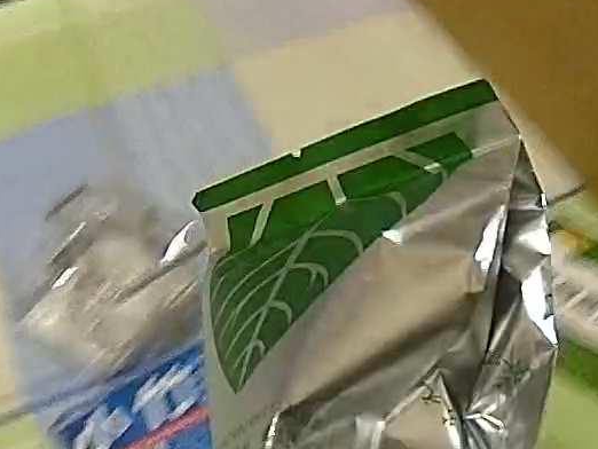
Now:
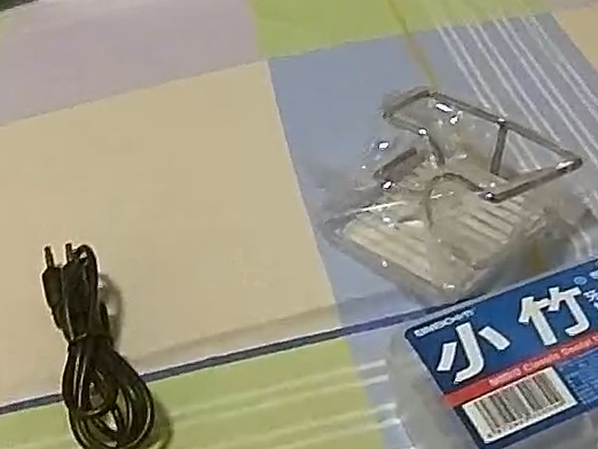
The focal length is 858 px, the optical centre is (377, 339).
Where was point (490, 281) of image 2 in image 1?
[136, 358]
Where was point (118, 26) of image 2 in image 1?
out of view
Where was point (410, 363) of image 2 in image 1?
[59, 447]
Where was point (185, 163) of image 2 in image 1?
out of view
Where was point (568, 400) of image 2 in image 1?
out of view
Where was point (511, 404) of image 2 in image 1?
out of view
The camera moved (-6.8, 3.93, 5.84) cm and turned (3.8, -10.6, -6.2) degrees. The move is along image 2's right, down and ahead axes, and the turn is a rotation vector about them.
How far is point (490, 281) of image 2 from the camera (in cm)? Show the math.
Same point in image 1: (136, 358)
Lens distortion: too large to triangulate
Depth ≈ 27.9 cm
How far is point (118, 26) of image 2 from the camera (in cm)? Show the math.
Same point in image 1: out of view, so can't triangulate
Depth ≈ 41.4 cm
